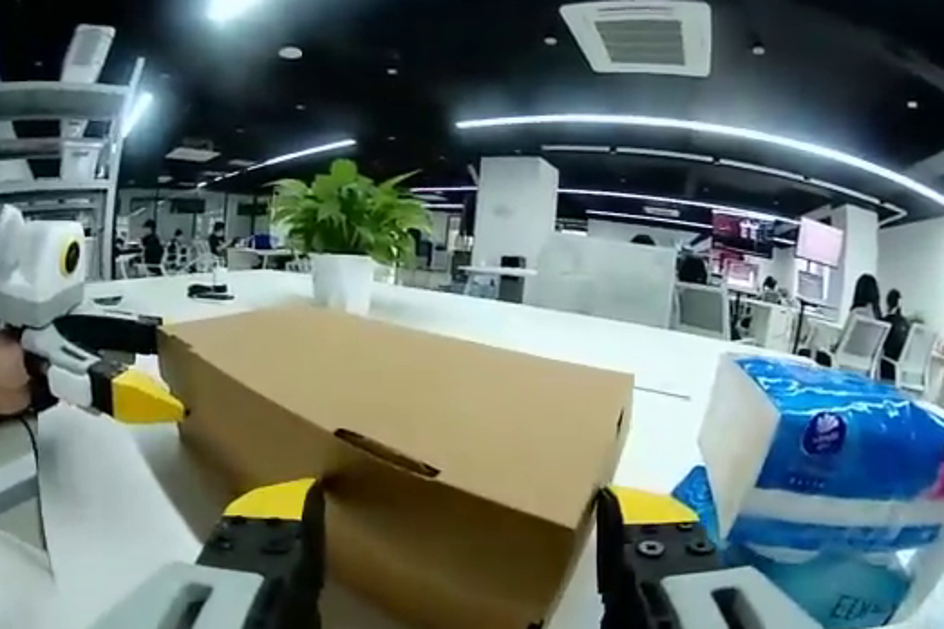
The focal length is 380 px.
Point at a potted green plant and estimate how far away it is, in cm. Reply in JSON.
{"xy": [351, 221], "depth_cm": 75.1}
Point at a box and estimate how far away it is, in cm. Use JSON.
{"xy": [463, 456], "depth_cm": 10.7}
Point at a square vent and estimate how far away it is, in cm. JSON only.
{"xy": [644, 37], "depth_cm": 174.0}
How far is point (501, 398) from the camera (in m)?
0.154
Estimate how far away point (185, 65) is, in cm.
237.9
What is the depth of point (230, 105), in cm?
344.4
